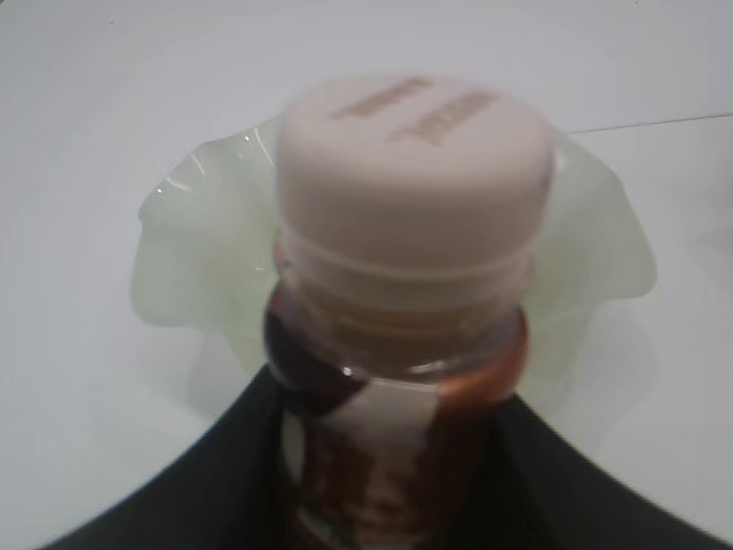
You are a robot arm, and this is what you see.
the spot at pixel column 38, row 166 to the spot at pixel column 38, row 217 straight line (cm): 6.8
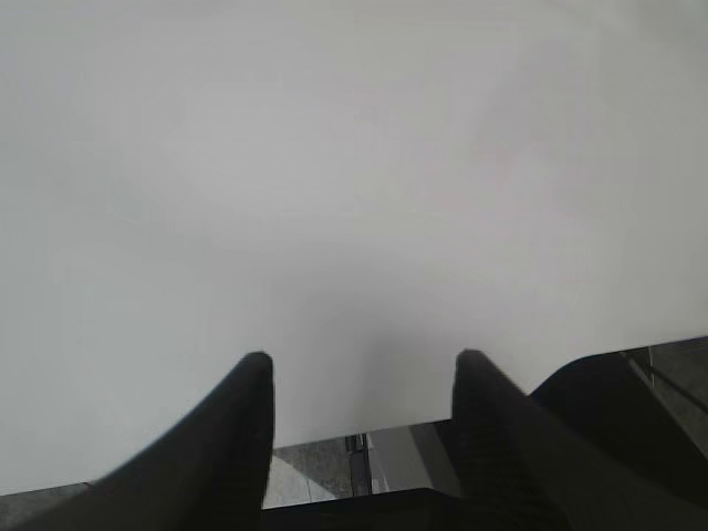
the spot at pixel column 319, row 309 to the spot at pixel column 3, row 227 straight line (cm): 19.4
